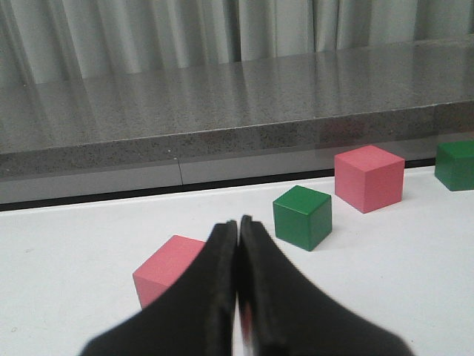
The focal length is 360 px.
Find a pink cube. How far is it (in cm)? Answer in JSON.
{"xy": [367, 172], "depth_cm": 43.5}
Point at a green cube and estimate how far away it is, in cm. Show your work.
Position in the image: (301, 211)
Endpoints: (301, 187), (303, 248)
Span in pixels = √((303 − 301)² + (248 − 187)²) = 61 px
True span ≈ 7.2 cm
Distance from the camera = focal length × true span / span in pixels = 360 × 7.2 / 61 = 42.5 cm
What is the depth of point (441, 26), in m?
1.113
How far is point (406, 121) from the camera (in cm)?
51.8
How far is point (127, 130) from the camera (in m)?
0.568
